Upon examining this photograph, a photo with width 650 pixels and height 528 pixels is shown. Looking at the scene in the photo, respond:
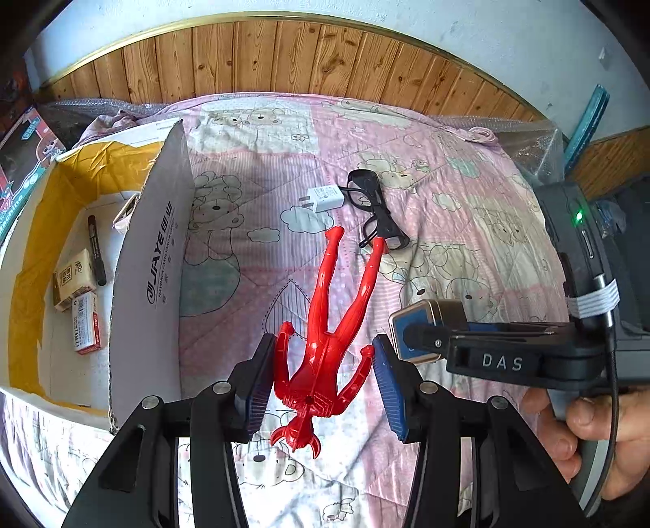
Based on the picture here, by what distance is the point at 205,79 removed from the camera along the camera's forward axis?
1.293 feet

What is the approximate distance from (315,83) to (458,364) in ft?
2.04

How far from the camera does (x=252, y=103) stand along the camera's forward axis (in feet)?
1.46

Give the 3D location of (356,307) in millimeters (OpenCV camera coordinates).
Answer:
(16, 16, 122)

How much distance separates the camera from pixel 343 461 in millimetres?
191

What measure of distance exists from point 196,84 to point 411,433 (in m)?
0.68

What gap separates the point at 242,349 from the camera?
0.23 metres

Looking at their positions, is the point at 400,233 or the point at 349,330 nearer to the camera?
the point at 349,330

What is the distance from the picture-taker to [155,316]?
0.532 ft

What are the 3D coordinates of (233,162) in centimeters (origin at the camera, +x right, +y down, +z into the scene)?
(-14.6, -18.2, 35.4)

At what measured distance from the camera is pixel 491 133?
1.693 ft

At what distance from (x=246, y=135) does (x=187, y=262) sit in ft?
0.92

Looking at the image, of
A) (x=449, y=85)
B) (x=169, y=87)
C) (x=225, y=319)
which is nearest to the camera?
(x=225, y=319)

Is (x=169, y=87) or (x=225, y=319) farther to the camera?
(x=169, y=87)

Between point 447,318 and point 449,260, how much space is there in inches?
7.46

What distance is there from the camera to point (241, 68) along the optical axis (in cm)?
39.4

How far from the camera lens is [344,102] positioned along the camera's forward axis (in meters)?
0.50
